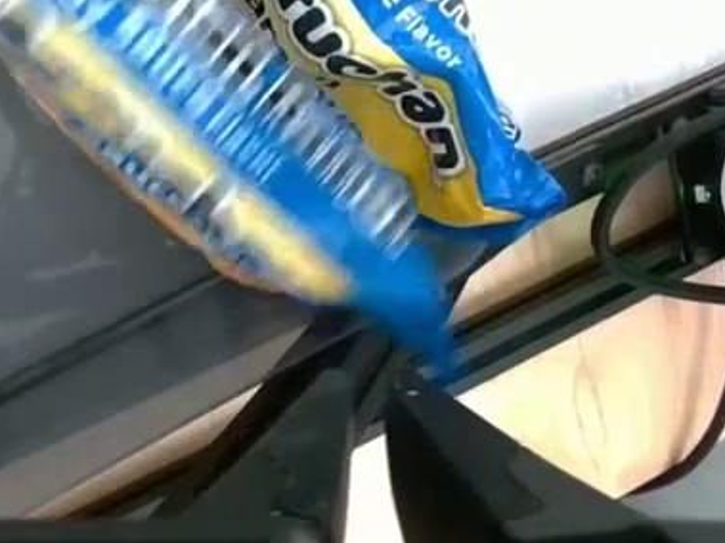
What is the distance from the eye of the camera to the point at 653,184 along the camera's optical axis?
268 mm

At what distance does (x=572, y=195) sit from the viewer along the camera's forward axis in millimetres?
262

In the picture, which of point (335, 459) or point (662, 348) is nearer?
point (335, 459)

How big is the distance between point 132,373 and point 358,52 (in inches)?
6.15

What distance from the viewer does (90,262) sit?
0.21m

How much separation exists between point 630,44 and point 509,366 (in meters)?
0.14

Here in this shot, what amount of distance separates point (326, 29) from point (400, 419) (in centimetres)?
6.9

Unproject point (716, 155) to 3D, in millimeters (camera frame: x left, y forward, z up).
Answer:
(-136, 253, 45)

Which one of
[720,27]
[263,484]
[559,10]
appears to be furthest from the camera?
[720,27]

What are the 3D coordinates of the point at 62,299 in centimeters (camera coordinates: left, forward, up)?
(10.6, 20.9, -1.0)

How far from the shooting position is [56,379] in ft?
0.70

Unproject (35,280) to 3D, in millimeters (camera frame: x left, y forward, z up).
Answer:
(114, 205, -3)

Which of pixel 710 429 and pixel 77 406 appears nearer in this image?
pixel 77 406

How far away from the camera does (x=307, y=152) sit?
0.393ft

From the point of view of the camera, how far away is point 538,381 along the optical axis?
0.915 ft

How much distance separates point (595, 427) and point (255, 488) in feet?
0.89

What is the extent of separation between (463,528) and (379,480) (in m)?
0.21

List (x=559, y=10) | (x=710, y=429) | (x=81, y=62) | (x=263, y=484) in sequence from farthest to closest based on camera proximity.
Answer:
(x=710, y=429), (x=559, y=10), (x=81, y=62), (x=263, y=484)

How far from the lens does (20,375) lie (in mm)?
208

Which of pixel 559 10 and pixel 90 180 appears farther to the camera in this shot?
pixel 559 10

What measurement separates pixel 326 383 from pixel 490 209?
2.11 inches

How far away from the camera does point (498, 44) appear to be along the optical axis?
0.25m

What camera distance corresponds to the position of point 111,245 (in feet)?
0.70
